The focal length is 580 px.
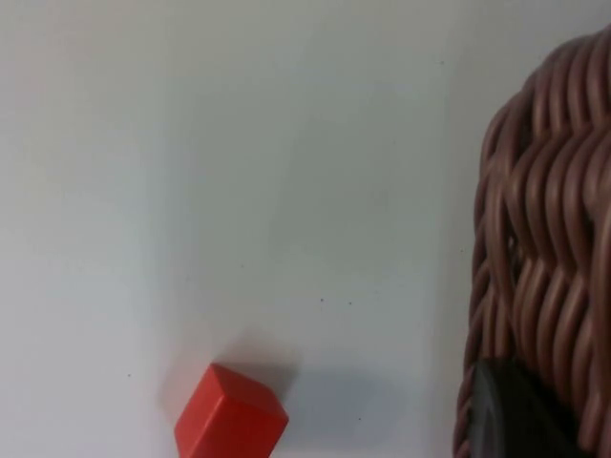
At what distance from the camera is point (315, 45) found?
21.7cm

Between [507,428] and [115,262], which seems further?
[115,262]

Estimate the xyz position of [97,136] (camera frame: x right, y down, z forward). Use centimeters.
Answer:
(-7.1, -3.4, 19.7)

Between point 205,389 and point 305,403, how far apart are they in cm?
4.9

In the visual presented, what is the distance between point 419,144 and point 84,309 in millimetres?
143

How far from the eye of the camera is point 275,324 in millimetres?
233

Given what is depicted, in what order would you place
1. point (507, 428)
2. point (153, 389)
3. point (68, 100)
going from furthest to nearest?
1. point (153, 389)
2. point (68, 100)
3. point (507, 428)

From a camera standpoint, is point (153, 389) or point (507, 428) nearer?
point (507, 428)

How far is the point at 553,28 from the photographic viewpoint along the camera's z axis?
25.1 centimetres

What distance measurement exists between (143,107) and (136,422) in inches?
4.54

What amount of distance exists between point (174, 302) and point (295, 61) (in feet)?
0.33

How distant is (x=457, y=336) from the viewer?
264 mm

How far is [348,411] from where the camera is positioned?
25.2cm

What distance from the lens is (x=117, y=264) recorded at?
0.21m

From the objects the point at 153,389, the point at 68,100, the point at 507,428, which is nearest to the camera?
the point at 507,428

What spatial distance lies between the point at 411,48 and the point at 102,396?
0.18 metres

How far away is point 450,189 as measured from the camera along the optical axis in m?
0.25

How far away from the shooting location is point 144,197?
20.6 centimetres

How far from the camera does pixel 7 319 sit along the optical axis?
7.80 inches

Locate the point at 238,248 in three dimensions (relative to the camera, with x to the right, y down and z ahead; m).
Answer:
(-0.027, 0.003, 0.221)

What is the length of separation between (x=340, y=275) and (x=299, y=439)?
2.81 inches

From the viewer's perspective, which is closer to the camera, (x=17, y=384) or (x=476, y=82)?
(x=17, y=384)

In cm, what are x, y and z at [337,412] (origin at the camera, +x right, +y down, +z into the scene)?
(1.2, 7.4, 25.0)
